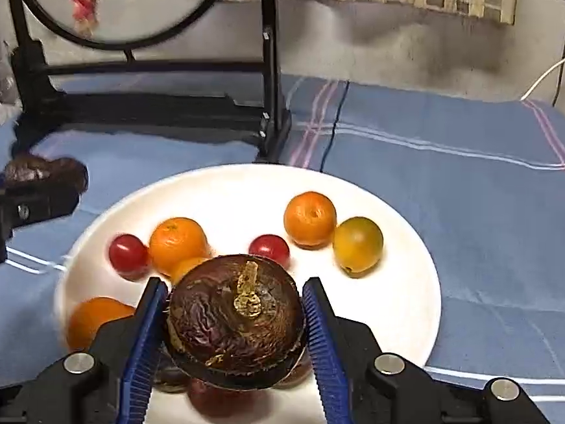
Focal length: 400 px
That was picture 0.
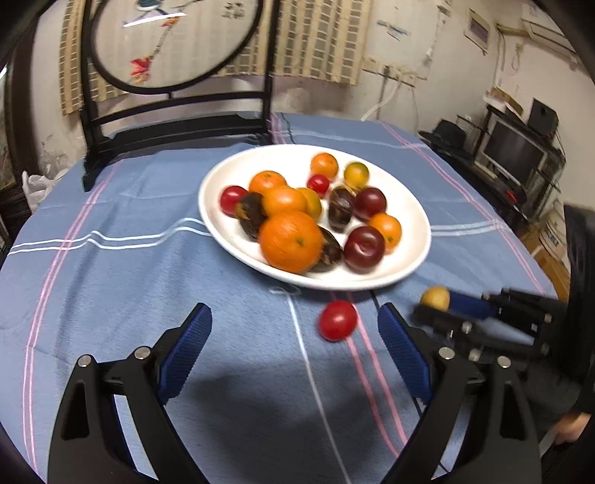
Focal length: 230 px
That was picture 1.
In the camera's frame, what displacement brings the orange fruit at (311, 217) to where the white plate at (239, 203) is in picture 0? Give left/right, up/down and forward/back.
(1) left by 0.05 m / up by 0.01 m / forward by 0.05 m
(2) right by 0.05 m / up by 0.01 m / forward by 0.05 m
1
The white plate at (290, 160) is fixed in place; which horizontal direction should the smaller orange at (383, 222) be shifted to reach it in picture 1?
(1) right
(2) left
2
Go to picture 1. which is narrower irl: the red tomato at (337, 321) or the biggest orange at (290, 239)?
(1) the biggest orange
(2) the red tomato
2
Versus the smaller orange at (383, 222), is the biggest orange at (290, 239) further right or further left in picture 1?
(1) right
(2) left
2
